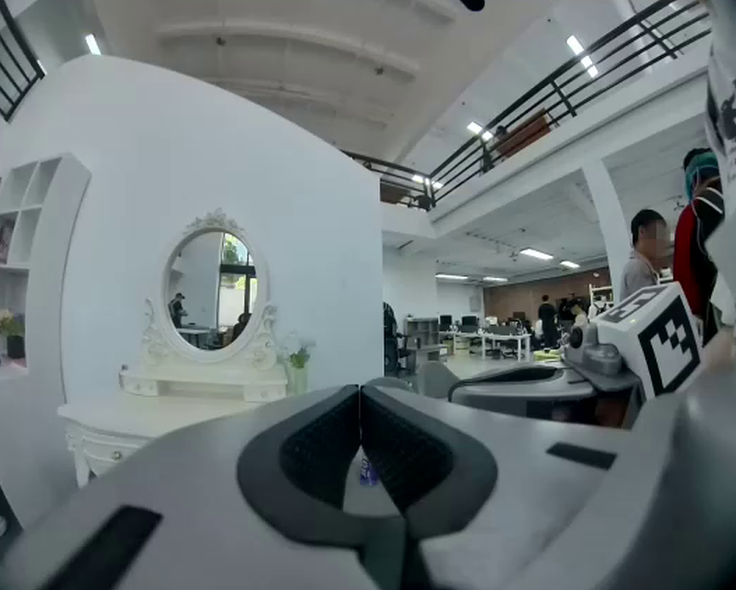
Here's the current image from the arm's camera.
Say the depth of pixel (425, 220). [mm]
roughly 3660 mm
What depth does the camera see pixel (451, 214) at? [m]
roughly 3.212 m
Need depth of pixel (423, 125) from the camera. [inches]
roughly 137.3 in
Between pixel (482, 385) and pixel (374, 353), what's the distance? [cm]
roughly 106.8 cm
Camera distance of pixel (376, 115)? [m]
roughly 3.540 m
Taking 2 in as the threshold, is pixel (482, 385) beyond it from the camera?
yes
